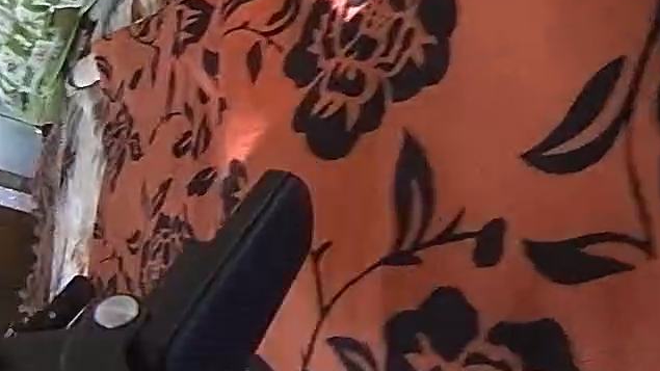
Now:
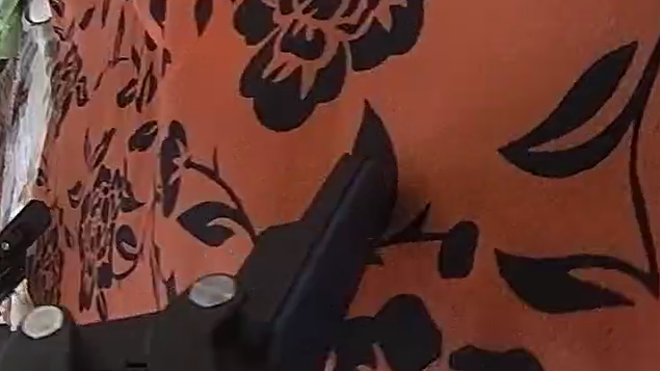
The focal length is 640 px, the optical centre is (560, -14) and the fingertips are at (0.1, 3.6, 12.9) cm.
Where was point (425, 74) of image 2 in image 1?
[454, 99]
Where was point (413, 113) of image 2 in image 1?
[445, 133]
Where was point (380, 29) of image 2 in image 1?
[414, 65]
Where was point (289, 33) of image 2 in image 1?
[333, 75]
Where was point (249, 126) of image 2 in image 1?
[304, 159]
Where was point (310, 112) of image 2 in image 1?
[355, 141]
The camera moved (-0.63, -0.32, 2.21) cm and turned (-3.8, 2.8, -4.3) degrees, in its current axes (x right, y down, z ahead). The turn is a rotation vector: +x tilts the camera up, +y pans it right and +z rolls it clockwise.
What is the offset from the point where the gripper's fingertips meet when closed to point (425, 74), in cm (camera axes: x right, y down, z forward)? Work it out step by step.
Same point in image 1: (454, 99)
Lens distortion: small
Without the rotation = (454, 99) rotated by (3.8, -2.8, 4.3) degrees = (416, 47)
Shift in y = 47 − 74 = -27 px
Pixels from centre = 47 − (-14) = 61 px
Depth = (focal length × move down − pixels from centre × move ahead) / shift = (640 × (-0.32) − 61 × 2.21) / (-27) = (-204.8 − 134.81) / (-27) = -339.61 / (-27) = 12.6 cm
Right of the camera = (x − centre x) × depth / focal length = (425 − 560) × 12.6 / 640 = -2.7 cm
Down from the camera = (y − centre y) × depth / focal length = (74 − (-14)) × 12.6 / 640 = 1.7 cm
Offset = (right, down, depth) − fingertips = (-2.7, 1.7, 12.6) − (0.1, 3.6, 12.9) = (-2.8, -1.9, -0.3) cm
Between the fingers? no
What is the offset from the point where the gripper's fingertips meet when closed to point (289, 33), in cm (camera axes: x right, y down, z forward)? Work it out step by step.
Same point in image 1: (333, 75)
Lens distortion: too large to triangulate
Estimated depth ≈ 14.5 cm
Right of the camera ≈ -6.6 cm
Down from the camera ≈ 1.2 cm
Offset = (right, down, depth) − fingertips = (-6.6, 1.2, 14.5) − (0.1, 3.6, 12.9) = (-6.7, -2.4, 1.6) cm
Between the fingers? no
